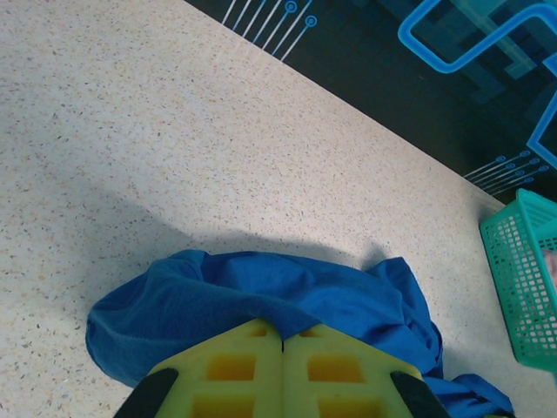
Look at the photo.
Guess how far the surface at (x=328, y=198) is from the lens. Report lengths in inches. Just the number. 20.1
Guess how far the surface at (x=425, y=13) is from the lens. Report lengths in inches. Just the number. 18.9
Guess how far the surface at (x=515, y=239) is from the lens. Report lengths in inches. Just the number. 25.2
